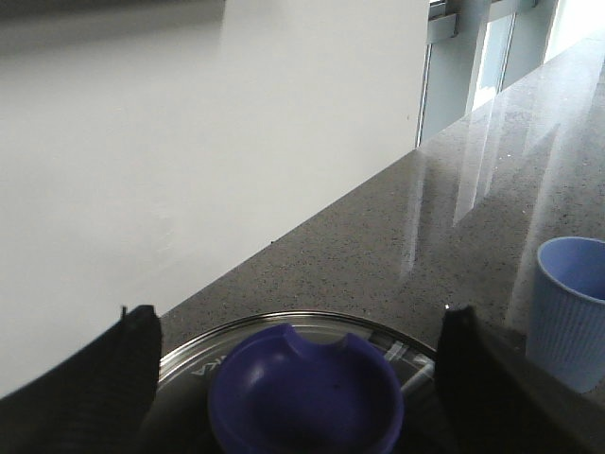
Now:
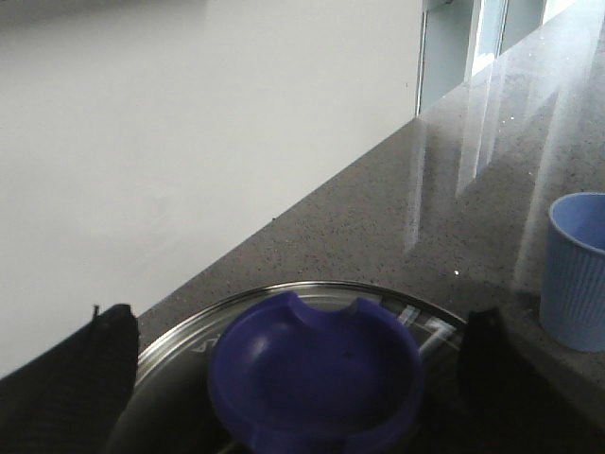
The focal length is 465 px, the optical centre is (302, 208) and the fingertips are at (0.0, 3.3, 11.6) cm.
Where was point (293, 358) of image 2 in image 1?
[286, 387]
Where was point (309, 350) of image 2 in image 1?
[301, 380]
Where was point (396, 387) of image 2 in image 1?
[378, 420]
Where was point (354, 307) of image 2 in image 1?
[345, 342]
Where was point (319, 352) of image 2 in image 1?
[310, 382]
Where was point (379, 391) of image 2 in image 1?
[363, 422]
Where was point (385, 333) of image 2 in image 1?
[371, 369]
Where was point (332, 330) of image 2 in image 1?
[323, 363]
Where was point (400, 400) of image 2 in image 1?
[381, 432]
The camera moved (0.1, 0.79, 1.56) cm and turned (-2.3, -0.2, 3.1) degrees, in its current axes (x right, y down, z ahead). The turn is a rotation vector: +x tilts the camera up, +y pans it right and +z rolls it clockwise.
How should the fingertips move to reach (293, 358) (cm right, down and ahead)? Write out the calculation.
In image 1: (286, 387)
Lens distortion: small
Without the rotation = (286, 387) rotated by (2.3, 0.2, -3.1) degrees = (297, 366)
Shift in y = 366 - 358 = 8 px, too small to triangulate
Estimated depth ≈ 14.8 cm
Right of the camera = (x - centre x) · depth / focal length = (293 - 302) · 14.8 / 465 = -0.3 cm
Down from the camera = (y - centre y) · depth / focal length = (358 - 208) · 14.8 / 465 = 4.8 cm
From the fingertips = (right, down, depth) - fingertips = (-0.3, 4.8, 14.8) - (0.0, 3.3, 11.6) = (-0.3, 1.5, 3.2) cm
Is that point where the fingertips would close? no
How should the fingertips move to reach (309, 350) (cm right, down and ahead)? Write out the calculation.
In image 1: (301, 380)
Lens distortion: small, but the shift is too small to rely on once the turn is undone
Estimated depth ≈ 15.0 cm
Right of the camera = (x - centre x) · depth / focal length = (309 - 302) · 15.0 / 465 = 0.2 cm
Down from the camera = (y - centre y) · depth / focal length = (350 - 208) · 15.0 / 465 = 4.6 cm
From the fingertips = (right, down, depth) - fingertips = (0.2, 4.6, 15.0) - (0.0, 3.3, 11.6) = (0.2, 1.3, 3.4) cm
Is that point where the fingertips would close? no
